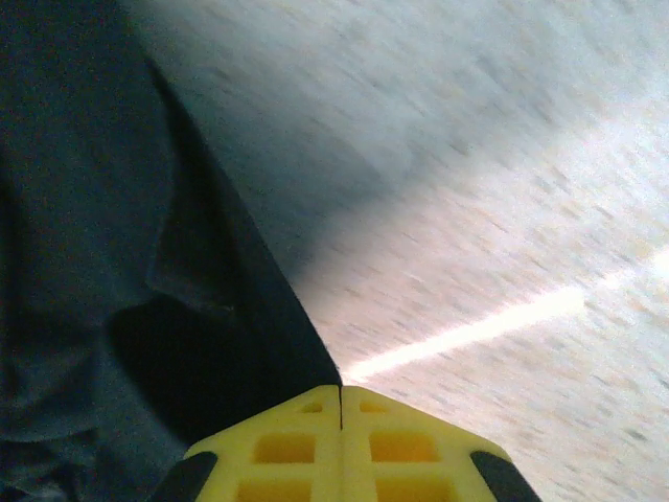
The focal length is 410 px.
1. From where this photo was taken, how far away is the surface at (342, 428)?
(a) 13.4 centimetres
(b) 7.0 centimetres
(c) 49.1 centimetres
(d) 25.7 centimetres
b
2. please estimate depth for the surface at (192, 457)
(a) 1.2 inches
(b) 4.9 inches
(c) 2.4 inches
c
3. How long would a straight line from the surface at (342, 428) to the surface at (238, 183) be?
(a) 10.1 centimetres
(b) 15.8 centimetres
a
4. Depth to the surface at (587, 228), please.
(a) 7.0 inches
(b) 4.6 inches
b
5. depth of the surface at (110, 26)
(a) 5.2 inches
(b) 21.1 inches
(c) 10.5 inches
a
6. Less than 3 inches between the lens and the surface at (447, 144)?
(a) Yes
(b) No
b
